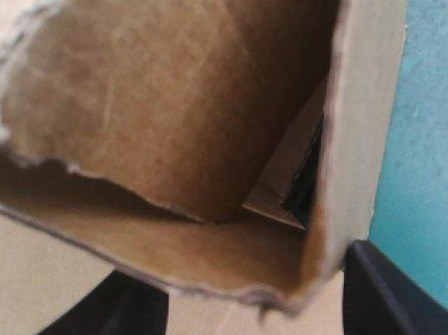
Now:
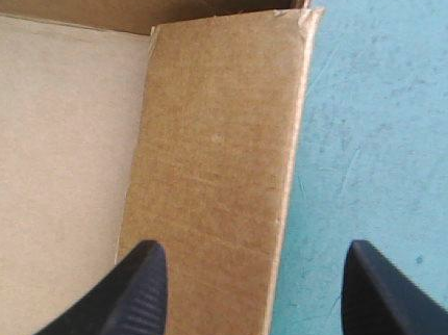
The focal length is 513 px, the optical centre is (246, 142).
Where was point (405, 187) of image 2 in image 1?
out of view
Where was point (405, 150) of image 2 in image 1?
out of view
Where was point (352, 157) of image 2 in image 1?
out of view
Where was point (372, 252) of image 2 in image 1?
on the gripper
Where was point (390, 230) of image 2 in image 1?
out of view
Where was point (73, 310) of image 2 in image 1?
on the gripper
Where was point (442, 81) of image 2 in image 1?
out of view
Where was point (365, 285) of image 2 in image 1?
on the gripper
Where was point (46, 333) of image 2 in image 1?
on the gripper
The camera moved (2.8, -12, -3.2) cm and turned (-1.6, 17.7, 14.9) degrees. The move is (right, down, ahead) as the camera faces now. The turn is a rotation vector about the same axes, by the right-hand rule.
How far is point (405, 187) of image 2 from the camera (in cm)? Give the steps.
In image 1: out of view, so can't triangulate
Depth by eye ≈ 28.3 cm
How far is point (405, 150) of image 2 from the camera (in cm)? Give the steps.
In image 1: out of view, so can't triangulate
Depth by eye ≈ 28.3 cm
